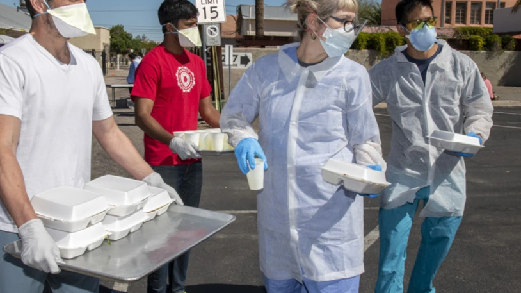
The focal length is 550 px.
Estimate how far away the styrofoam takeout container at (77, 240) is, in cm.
207.0
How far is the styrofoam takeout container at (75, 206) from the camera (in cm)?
211.1
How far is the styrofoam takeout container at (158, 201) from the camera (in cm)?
249.8
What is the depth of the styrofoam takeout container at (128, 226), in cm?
227.1
